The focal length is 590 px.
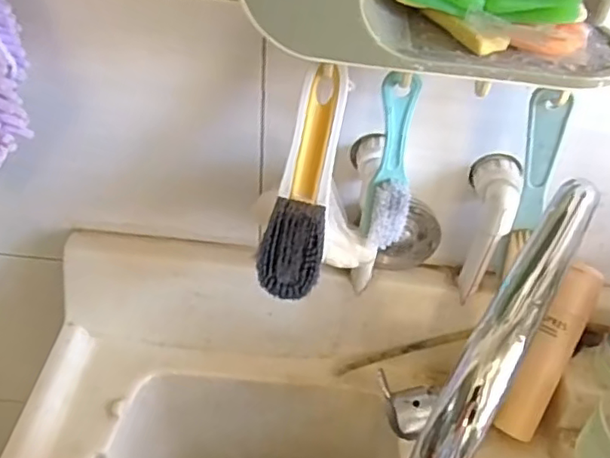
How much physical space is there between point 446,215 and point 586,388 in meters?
0.200

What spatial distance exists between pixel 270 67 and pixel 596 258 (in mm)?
355

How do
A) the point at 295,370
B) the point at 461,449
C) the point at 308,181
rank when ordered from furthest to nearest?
the point at 295,370 → the point at 308,181 → the point at 461,449

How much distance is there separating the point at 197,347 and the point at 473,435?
1.332 ft

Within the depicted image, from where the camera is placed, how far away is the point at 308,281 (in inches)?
18.39

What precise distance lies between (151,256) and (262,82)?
0.728 feet

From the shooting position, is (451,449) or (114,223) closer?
(451,449)

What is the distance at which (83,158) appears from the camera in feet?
1.797

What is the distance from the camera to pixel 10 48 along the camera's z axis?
39.4 centimetres

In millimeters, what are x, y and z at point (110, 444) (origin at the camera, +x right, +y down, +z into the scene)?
(-172, 191, 543)

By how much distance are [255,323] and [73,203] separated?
0.208 metres

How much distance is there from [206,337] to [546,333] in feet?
1.065

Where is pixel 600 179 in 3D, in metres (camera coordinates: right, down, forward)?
(0.261, -0.043, 0.511)

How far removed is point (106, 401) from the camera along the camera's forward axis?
1.851 feet

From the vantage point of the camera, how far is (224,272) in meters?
0.589

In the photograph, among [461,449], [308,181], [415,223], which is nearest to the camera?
[461,449]

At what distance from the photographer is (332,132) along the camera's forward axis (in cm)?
42.7

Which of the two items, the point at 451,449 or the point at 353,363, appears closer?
the point at 451,449

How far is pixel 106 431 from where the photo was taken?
1.784 feet

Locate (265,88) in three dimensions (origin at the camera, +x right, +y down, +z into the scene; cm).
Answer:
(-3.2, -11.2, 47.4)

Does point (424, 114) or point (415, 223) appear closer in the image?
point (424, 114)

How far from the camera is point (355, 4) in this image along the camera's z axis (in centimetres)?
31.8

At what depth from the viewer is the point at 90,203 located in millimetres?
573
